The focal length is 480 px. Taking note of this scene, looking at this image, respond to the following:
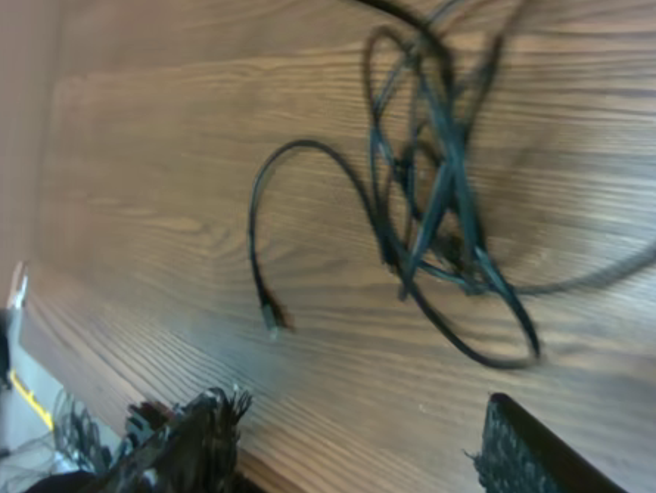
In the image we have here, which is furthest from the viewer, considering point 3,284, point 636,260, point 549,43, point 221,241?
point 3,284

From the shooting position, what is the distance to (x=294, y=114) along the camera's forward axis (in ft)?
1.329

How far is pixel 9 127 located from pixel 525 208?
30.76 inches

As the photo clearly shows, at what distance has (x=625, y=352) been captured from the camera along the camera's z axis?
0.761ft

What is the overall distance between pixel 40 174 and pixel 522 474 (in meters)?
0.876

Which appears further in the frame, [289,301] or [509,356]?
[289,301]

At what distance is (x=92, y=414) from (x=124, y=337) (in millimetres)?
127

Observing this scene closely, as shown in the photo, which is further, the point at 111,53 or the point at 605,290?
the point at 111,53

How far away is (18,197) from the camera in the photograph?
2.547 ft

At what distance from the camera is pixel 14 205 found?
776 mm

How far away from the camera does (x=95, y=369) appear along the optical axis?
2.050ft

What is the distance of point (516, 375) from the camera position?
269 mm

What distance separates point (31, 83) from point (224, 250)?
53.4 cm

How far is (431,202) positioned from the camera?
1.024ft

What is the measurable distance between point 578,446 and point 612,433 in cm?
2.0

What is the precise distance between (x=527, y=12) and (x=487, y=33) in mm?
26

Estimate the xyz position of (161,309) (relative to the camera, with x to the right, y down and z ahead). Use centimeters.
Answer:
(-17.6, 6.7, 52.7)

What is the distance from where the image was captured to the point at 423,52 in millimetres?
323

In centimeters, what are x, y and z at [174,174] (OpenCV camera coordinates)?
(-16.3, -7.7, 52.6)

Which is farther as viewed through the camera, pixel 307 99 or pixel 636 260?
pixel 307 99

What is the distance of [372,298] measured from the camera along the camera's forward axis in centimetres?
34.1

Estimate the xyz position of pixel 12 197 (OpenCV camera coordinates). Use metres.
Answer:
(-0.484, -0.077, 0.772)

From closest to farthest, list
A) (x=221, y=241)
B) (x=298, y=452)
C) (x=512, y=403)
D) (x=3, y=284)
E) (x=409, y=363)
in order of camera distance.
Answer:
1. (x=512, y=403)
2. (x=409, y=363)
3. (x=298, y=452)
4. (x=221, y=241)
5. (x=3, y=284)
